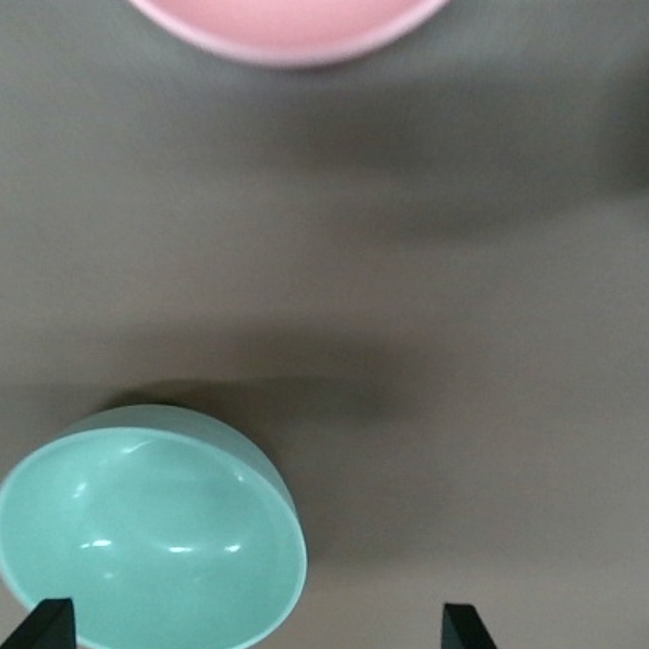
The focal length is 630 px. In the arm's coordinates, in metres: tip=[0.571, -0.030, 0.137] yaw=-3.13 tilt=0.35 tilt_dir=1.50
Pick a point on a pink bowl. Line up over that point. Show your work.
Pink bowl: pixel (274, 33)
Going straight down, the gripper lands at: (285, 384)
Error right in the picture ≈ 0.001 m
Error up in the picture ≈ 0.140 m
Picture right, in the arm's axes = (cos(yaw), sin(yaw)) = (cos(-3.13), sin(-3.13)) = (-1.000, -0.012)
Picture up, in the arm's axes = (-sin(yaw), cos(yaw)) = (0.012, -1.000)
Move = error right · picture right + error up · picture up = 0.001 · (-1.000, -0.012) + 0.140 · (0.012, -1.000) = (0.001, -0.140) m
Target = tip + move = (0.571, -0.030) + (0.001, -0.140) = (0.572, -0.170) m
Length of the move = √(0.001² + (-0.140)²) = 0.140 m
Lined up before the move (within 0.02 m)? 0.140 ≥ 0.02, so no
